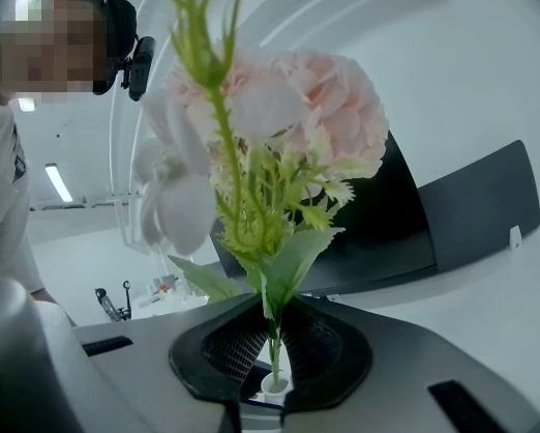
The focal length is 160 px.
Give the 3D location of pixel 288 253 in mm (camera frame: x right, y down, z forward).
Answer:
(11, 22, 92)

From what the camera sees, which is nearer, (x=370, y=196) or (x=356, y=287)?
(x=370, y=196)

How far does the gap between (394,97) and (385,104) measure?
36 mm

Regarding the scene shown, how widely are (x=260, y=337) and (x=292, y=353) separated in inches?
0.93

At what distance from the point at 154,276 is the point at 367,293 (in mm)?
3750

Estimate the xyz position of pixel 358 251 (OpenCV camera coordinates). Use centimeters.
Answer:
(17.6, 7.0, 28.4)

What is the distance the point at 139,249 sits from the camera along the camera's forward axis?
9.397 feet

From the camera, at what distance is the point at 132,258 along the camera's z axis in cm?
272.0

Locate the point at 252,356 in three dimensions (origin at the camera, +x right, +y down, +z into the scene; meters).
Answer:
(-0.012, 0.090, 0.081)

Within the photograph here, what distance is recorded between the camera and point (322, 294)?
355 millimetres

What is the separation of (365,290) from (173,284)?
1.800 m

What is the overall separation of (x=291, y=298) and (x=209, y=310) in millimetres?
48

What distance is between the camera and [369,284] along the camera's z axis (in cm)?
28.2

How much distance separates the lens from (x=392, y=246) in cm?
24.3

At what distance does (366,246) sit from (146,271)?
3892mm

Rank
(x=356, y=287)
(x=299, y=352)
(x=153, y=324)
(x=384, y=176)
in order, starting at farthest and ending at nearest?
(x=356, y=287) → (x=384, y=176) → (x=299, y=352) → (x=153, y=324)

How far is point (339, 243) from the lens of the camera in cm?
30.4

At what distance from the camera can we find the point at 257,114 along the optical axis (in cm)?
7.4

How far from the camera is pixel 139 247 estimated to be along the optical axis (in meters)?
2.879

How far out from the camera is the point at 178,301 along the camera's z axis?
118.0 cm

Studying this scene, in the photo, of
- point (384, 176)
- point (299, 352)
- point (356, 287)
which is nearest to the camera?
point (299, 352)

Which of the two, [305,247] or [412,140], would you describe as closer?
[305,247]

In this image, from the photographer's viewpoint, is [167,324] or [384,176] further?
[384,176]
